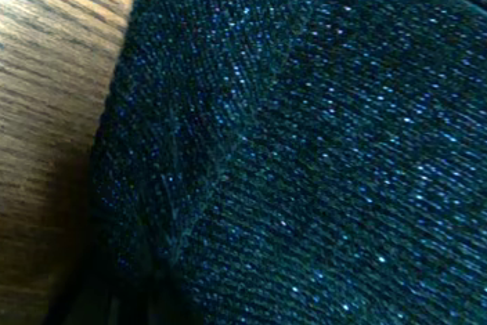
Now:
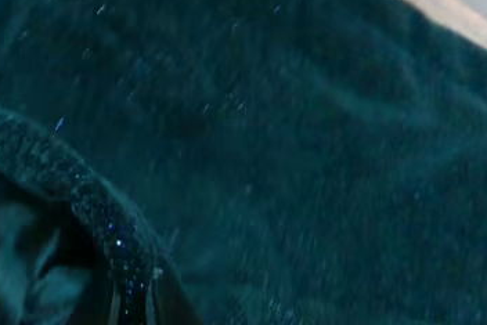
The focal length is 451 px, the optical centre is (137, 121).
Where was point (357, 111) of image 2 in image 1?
out of view
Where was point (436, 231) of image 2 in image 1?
out of view
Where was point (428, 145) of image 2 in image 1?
out of view
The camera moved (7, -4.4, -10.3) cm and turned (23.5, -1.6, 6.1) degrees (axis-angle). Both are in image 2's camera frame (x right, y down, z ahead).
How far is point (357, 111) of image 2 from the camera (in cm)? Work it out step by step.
Match in image 1: out of view, so can't triangulate
Depth by eye ≈ 31.1 cm
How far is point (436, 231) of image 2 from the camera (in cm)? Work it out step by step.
Match in image 1: out of view, so can't triangulate
Depth by eye ≈ 32.2 cm
